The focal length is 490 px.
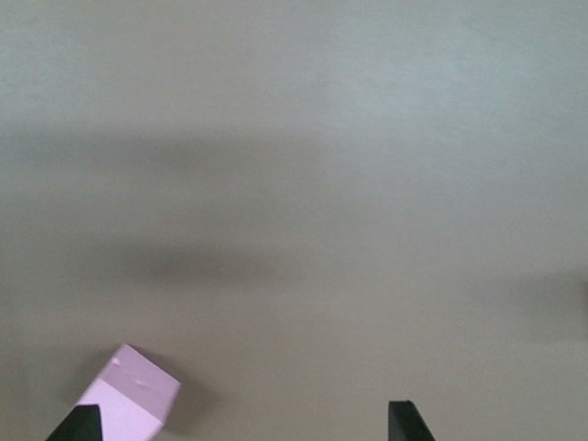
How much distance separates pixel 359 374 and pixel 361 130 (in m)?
0.21

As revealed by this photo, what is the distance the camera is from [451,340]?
16.69 inches

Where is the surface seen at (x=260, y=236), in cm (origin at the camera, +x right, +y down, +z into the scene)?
(-2.8, 1.3, 40.6)

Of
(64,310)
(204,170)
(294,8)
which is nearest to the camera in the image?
(294,8)

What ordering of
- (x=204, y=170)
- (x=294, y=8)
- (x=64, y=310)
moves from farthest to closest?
(x=64, y=310) → (x=204, y=170) → (x=294, y=8)

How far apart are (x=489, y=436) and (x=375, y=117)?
1.006 ft

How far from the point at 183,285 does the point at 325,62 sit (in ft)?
0.71

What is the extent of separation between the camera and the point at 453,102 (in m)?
0.38

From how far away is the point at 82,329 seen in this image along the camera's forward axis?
0.43 meters

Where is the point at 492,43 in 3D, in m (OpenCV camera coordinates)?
(0.148, -0.132, 0.369)

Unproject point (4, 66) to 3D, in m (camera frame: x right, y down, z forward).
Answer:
(-0.230, -0.122, 0.379)

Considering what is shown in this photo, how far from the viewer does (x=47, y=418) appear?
0.45m

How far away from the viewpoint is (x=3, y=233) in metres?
0.41

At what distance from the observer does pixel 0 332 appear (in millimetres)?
431

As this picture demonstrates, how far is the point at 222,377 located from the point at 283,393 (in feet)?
0.19

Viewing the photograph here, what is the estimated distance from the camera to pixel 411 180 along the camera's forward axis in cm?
39.4

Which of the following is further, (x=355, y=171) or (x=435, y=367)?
(x=435, y=367)

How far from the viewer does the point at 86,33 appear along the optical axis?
37.3 centimetres

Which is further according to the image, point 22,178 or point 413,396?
point 413,396

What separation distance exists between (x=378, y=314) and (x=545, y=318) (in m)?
0.14

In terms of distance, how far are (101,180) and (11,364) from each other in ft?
0.66

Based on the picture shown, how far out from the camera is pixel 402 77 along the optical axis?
37.6cm

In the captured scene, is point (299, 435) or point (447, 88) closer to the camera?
point (447, 88)
